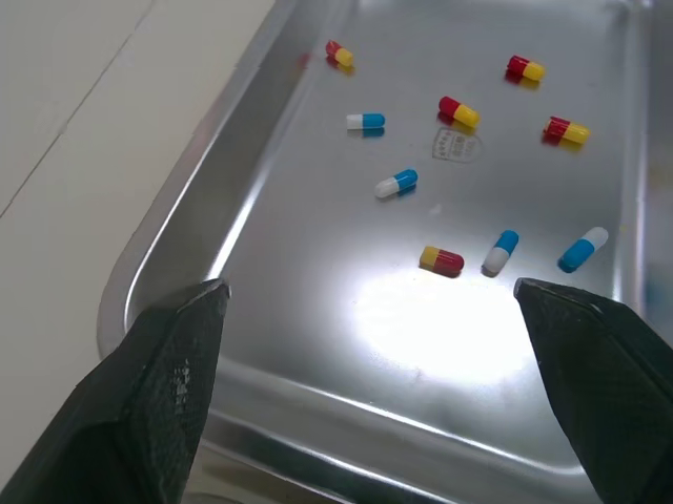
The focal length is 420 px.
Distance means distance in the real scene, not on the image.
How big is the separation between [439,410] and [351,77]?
7.07 inches

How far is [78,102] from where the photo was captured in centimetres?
25.7

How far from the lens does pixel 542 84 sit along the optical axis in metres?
0.21

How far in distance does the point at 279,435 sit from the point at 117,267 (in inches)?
3.53

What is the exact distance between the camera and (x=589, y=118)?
197mm

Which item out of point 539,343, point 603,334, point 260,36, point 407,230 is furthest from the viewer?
point 260,36

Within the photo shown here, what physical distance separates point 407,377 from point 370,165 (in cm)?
10.3

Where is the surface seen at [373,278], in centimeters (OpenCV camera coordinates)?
(1.4, 1.2, 17.5)

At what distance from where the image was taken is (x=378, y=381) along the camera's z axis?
0.509 feet

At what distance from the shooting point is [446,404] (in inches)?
5.88

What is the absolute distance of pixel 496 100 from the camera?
214mm

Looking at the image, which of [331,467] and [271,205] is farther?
[271,205]

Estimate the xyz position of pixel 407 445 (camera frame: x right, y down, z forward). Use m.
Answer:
(0.023, 0.066, 0.138)

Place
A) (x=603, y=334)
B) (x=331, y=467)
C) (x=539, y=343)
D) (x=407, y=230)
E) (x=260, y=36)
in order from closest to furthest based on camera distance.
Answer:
(x=603, y=334), (x=539, y=343), (x=331, y=467), (x=407, y=230), (x=260, y=36)

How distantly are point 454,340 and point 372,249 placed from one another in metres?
0.05

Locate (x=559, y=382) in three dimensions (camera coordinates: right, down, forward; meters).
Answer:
(0.044, 0.027, 0.083)

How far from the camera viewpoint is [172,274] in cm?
16.6

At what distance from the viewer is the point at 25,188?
0.751 ft

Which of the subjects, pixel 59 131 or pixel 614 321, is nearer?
pixel 614 321

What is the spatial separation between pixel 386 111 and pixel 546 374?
6.49 inches

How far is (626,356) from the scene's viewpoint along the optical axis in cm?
6.4

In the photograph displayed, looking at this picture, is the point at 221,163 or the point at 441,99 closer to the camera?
the point at 221,163

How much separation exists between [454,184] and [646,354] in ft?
0.46
